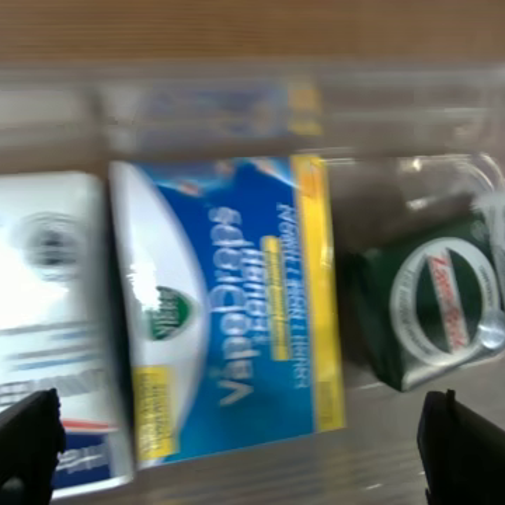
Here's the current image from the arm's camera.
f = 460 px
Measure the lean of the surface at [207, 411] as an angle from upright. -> roughly 87°
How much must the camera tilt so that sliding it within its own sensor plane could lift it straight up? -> roughly 75°
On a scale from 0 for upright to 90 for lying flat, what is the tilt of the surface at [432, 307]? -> roughly 86°
